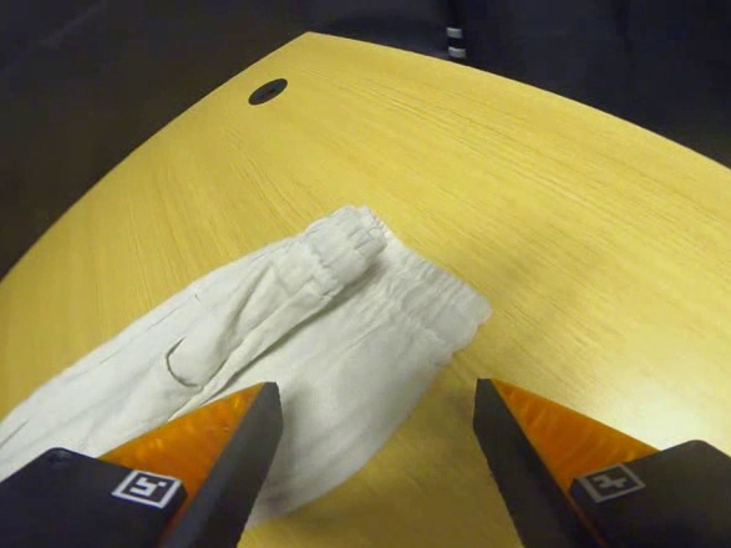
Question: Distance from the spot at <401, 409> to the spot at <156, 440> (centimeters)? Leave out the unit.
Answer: 11.8

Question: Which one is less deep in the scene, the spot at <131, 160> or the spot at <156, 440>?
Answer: spot at <156, 440>

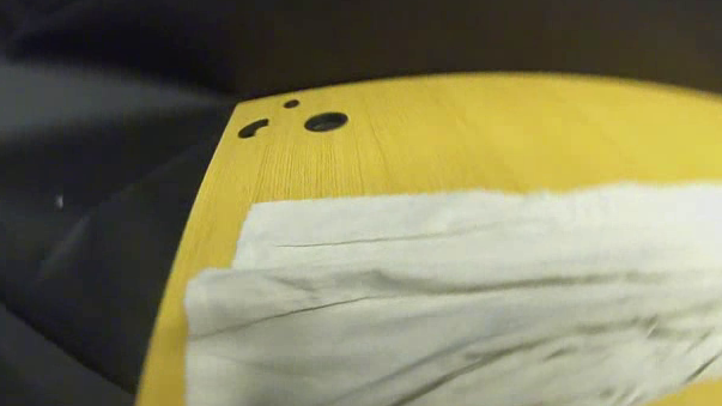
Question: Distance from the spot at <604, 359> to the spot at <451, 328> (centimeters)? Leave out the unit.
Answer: 10.0

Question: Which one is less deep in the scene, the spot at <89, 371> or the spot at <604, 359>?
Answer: spot at <604, 359>

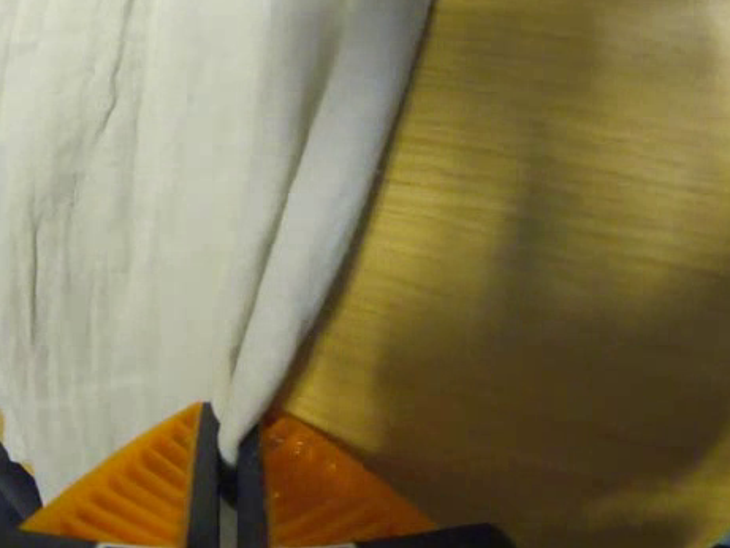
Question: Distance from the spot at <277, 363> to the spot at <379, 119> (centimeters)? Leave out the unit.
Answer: 7.1

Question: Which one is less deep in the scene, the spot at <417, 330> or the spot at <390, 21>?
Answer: spot at <390, 21>

